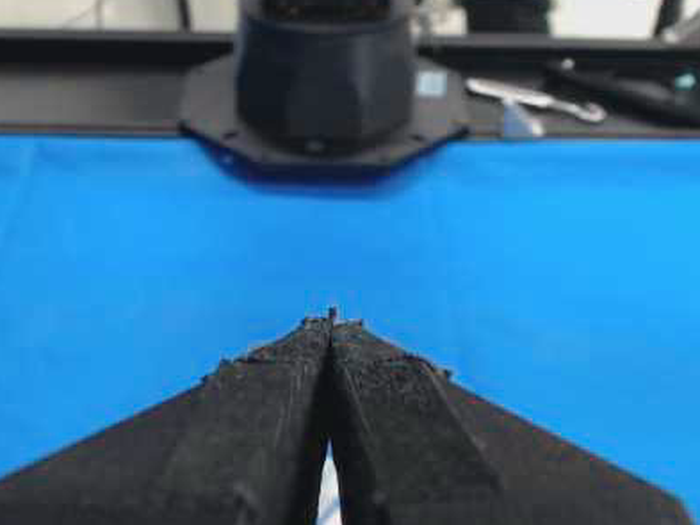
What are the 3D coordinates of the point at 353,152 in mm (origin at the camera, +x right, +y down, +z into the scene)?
(2, -74, 764)

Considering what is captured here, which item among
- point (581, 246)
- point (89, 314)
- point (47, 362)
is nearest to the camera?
point (47, 362)

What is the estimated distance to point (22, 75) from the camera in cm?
91.1

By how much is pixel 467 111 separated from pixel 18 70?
1.192ft

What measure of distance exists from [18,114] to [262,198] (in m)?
0.232

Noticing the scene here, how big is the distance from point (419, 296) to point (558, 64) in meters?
0.373

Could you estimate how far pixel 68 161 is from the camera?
0.770 meters

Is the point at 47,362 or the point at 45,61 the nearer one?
the point at 47,362

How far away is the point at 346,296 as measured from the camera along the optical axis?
647 mm

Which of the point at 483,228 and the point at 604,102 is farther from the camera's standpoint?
the point at 604,102

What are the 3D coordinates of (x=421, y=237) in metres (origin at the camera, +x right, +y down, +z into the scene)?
(0.044, -0.015, 0.703)

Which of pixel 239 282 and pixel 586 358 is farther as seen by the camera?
pixel 239 282

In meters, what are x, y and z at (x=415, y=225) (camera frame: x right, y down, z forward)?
(0.041, -0.023, 0.715)

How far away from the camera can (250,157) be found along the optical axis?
75.5 cm

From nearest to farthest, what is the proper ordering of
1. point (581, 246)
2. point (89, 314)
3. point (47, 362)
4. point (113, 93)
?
point (47, 362) → point (89, 314) → point (581, 246) → point (113, 93)

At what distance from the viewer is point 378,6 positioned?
774 mm

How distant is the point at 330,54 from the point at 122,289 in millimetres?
216

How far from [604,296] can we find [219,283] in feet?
0.725

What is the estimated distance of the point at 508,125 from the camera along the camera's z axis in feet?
2.684

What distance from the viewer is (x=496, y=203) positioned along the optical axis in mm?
739

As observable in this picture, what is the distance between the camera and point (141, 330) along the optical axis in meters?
0.615

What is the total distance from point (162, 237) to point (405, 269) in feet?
0.493

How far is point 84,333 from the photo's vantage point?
1.998 feet
